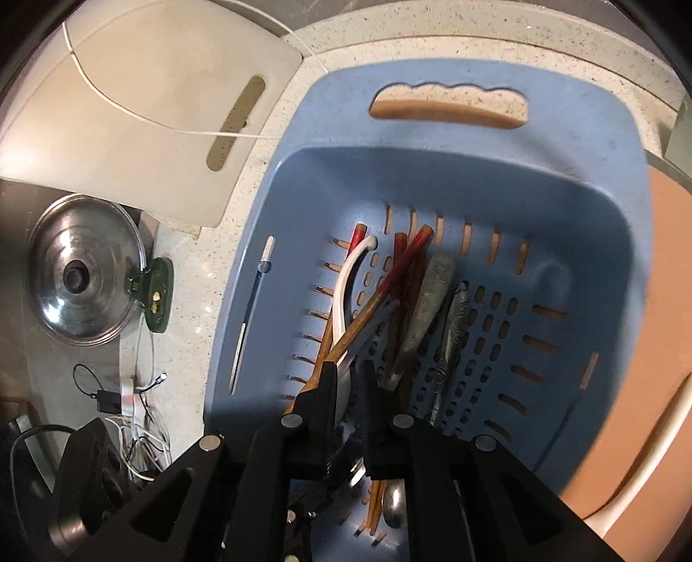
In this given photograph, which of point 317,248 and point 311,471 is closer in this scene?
point 311,471

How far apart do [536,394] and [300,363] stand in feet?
0.52

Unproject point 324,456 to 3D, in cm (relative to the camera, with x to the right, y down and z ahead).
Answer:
(-0.7, 4.7, 7.0)

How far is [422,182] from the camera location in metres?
0.12

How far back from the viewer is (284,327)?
0.577 feet

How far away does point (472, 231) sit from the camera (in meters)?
0.14

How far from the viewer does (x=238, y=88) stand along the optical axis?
22.8cm

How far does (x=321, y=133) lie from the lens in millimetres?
117

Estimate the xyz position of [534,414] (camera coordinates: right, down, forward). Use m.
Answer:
(0.094, 0.057, 0.101)

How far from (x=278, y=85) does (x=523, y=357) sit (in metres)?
0.39

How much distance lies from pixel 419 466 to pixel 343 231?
6.14 inches

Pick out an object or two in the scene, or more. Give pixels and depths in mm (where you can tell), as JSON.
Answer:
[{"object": "steel pot lid", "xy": [82, 280]}, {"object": "white ceramic spoon", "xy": [341, 293], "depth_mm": 170}, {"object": "white cutting board", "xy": [142, 99]}, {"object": "blue slotted basket", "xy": [562, 225], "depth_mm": 84}]

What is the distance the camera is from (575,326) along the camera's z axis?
0.294 feet

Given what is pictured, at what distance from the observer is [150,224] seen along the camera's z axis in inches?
16.94

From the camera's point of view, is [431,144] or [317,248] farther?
[317,248]

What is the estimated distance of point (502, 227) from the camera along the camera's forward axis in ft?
0.40

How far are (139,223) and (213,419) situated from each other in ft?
1.56

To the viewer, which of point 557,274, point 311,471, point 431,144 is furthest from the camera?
point 557,274
